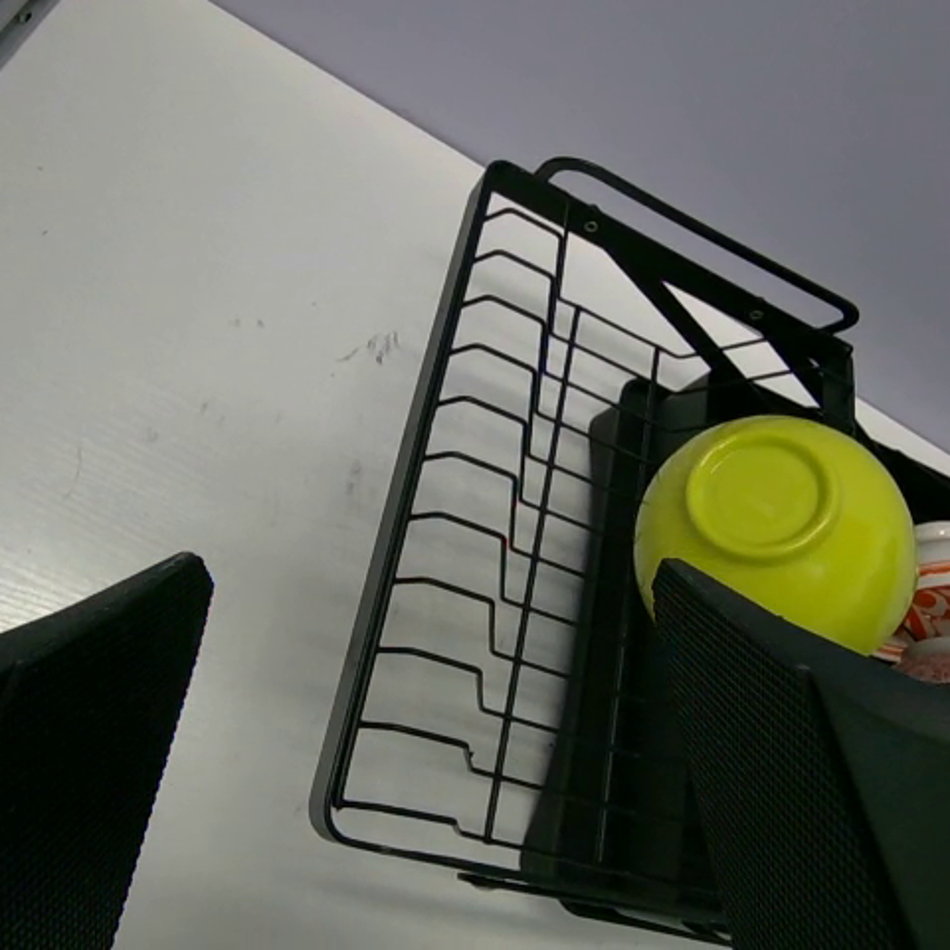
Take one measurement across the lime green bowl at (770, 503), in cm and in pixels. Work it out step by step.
Real size: about 10.0 cm
Edge pixels: (644, 499), (914, 552)
Size in pixels = sqrt((914 - 644)^2 + (552 - 499)^2) = 275 px
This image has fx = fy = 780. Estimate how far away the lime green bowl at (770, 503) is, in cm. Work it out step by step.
Distance = focal length * real size / size in pixels = 780 * 10.0 / 275 = 28.4 cm
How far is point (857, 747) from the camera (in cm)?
7.5
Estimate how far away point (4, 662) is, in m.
0.090
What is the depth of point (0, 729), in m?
0.082
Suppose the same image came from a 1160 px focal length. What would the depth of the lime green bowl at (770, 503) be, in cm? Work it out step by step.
Distance = focal length * real size / size in pixels = 1160 * 10.0 / 275 = 42.2 cm
